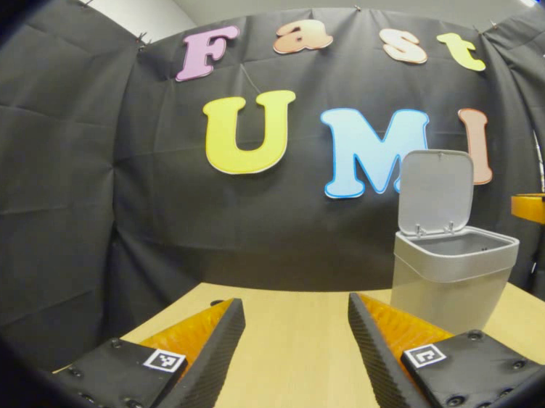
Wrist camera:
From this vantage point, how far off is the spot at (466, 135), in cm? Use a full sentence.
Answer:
Seen from the camera, the spot at (466, 135) lies at a depth of 60.9 centimetres.
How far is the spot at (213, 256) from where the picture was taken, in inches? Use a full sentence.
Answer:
Seen from the camera, the spot at (213, 256) lies at a depth of 33.9 inches.
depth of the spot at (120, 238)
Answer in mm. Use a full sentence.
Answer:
The camera sees the spot at (120, 238) at a depth of 948 millimetres.
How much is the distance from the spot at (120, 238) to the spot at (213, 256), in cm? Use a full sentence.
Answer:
The direct distance between the spot at (120, 238) and the spot at (213, 256) works out to 52.6 centimetres.
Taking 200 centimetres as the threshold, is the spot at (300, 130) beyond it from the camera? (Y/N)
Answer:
N
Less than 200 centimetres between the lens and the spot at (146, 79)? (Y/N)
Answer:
Y
